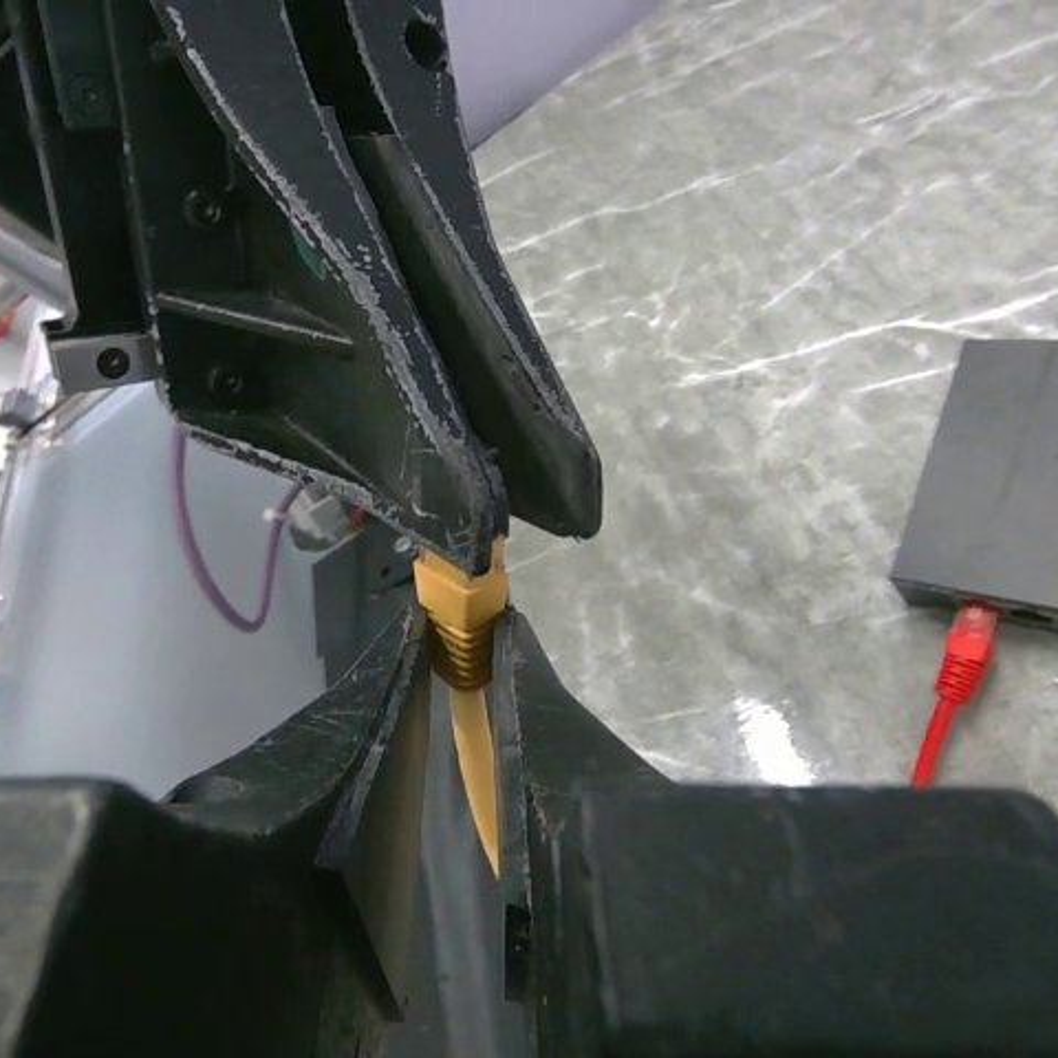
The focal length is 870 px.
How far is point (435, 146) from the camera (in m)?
0.129
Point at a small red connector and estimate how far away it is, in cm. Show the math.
Pixel: (973, 629)
Endpoints: (940, 757), (980, 605)
Apparent size = √((980 - 940)² + (757 - 605)²) = 157 px
Real size ≈ 5.3 cm
Depth = focal length × real size / apparent size = 870 × 5.3 / 157 = 29.4 cm
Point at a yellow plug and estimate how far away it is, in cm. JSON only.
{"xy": [463, 605], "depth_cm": 13.6}
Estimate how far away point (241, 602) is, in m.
0.570
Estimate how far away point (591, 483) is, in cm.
12.0
